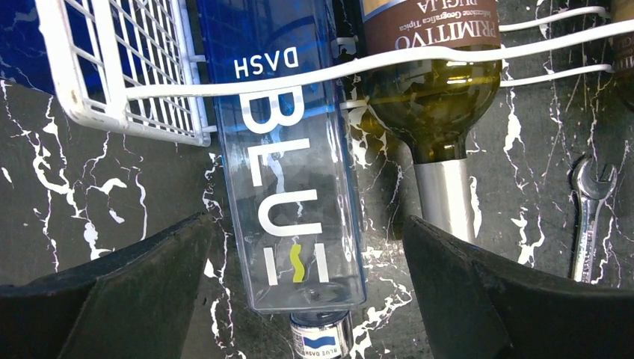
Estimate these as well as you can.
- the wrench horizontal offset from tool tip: right by 0.220 m
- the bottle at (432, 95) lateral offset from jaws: right by 0.063 m
